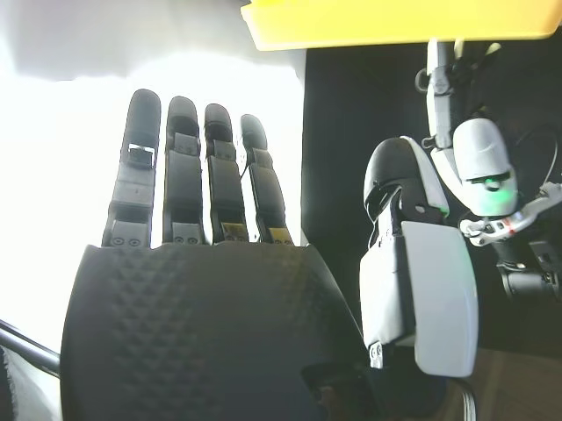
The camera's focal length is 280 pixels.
what depth is the spot at pixel <82, 32> at
a: 64.5 centimetres b: 136.6 centimetres c: 14.4 centimetres d: 30.5 centimetres
d
depth from camera for the spot at pixel <61, 81>
a: 30.5 centimetres b: 72.8 centimetres c: 47.1 centimetres d: 19.8 centimetres
a
Need depth of the spot at pixel <6, 53> from the camera.
a: 26.4 centimetres b: 51.8 centimetres c: 37.0 centimetres
a
distance from camera to the spot at pixel <56, 29>?
a: 28.6 centimetres b: 17.8 centimetres c: 73.9 centimetres d: 46.0 centimetres
a
Between the spot at pixel <6, 53> and the spot at pixel <56, 29>, how far is it?
a: 25.7 centimetres b: 55.1 centimetres c: 5.6 centimetres d: 12.0 centimetres
c
The spot at pixel <9, 67> is how far from the camera?
a: 9.8 centimetres b: 44.4 centimetres c: 16.3 centimetres d: 26.9 centimetres
d
Is the spot at pixel <21, 31> nearer than 20 centimetres to the camera or not?
a: No b: Yes
a
